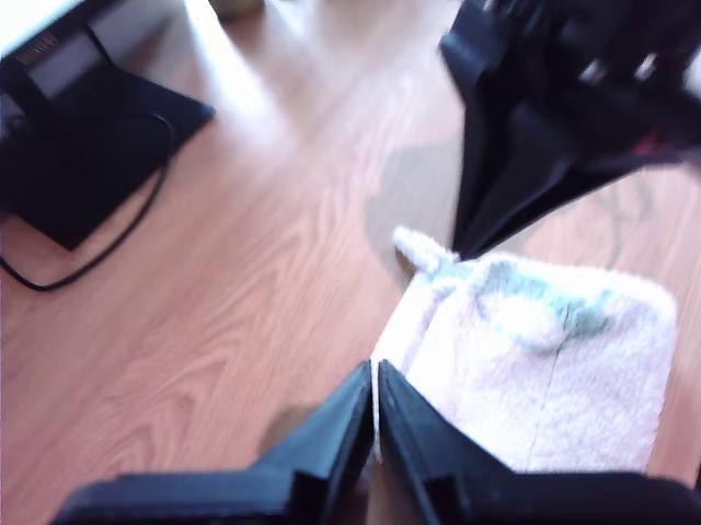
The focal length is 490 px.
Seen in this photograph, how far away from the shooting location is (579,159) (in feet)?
0.472

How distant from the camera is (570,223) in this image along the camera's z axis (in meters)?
0.349

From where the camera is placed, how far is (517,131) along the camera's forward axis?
0.156 meters

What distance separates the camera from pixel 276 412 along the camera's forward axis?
307mm

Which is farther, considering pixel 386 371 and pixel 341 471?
pixel 386 371

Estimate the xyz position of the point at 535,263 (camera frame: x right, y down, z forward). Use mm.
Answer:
(119, -4, 334)

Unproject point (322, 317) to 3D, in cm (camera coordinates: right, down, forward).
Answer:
(-2.4, 3.4, 33.8)

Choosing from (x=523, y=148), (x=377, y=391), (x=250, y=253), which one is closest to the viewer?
(x=377, y=391)

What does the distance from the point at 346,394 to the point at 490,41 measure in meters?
0.125

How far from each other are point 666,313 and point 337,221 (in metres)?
0.223

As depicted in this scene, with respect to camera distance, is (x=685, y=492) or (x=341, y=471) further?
(x=341, y=471)

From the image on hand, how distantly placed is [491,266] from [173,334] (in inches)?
8.76

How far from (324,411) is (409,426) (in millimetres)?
18

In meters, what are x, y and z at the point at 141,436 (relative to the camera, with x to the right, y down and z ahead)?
(-0.135, 0.105, 0.311)

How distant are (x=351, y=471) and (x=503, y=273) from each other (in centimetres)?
24.8

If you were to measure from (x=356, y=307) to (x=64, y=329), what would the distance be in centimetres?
21.7

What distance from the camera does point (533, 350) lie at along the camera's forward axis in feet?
0.942

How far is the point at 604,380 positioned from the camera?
0.262 metres

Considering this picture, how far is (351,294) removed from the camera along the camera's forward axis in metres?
0.344

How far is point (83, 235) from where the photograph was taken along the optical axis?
0.407 m

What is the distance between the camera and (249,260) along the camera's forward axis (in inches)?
14.72

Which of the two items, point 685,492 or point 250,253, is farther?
point 250,253

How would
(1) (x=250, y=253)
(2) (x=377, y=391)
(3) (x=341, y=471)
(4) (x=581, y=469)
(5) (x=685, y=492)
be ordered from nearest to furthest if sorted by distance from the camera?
(5) (x=685, y=492) < (3) (x=341, y=471) < (2) (x=377, y=391) < (4) (x=581, y=469) < (1) (x=250, y=253)
